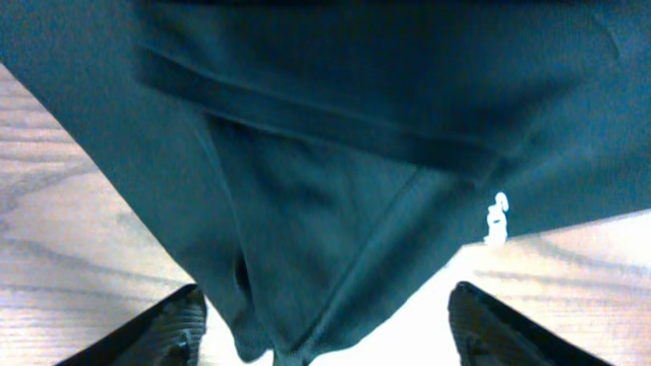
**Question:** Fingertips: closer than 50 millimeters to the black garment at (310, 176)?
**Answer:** no

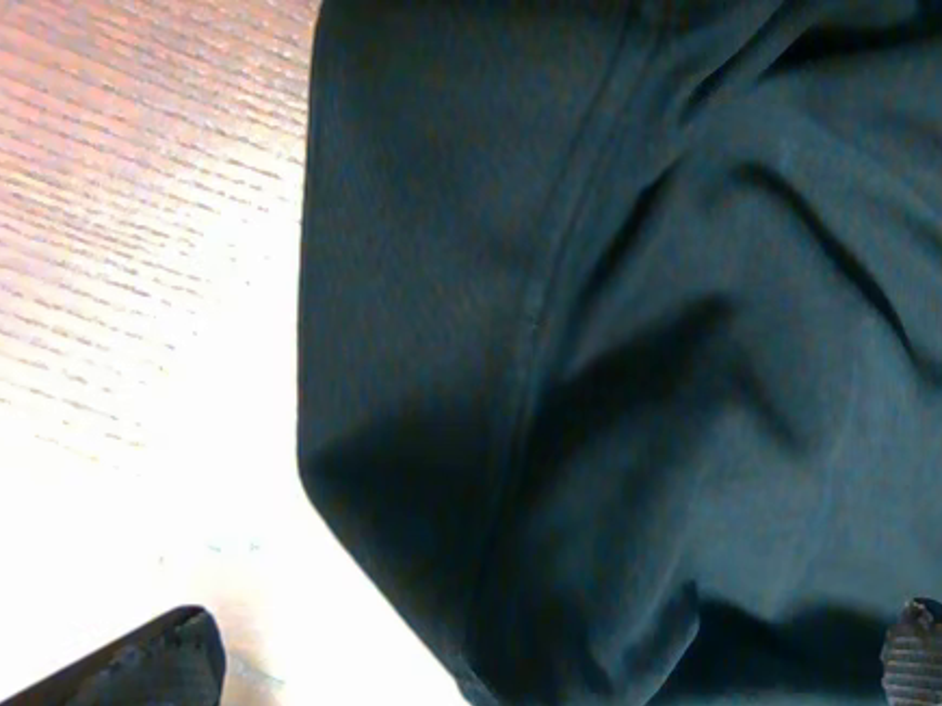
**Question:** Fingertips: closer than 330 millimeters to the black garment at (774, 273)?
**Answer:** yes

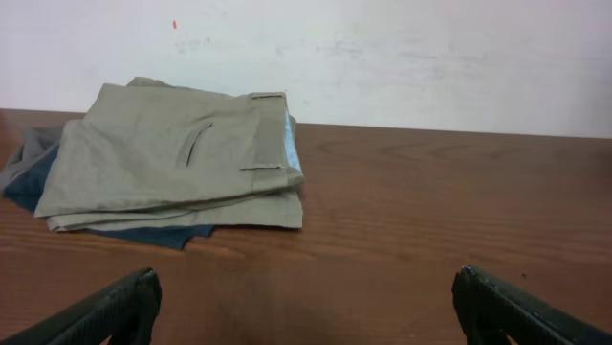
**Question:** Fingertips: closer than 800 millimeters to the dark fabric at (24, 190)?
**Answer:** yes

